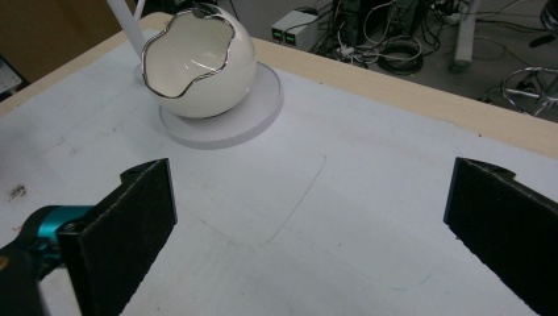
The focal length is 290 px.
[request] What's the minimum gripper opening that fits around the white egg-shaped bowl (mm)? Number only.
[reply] 118
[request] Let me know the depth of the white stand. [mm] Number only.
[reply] 355
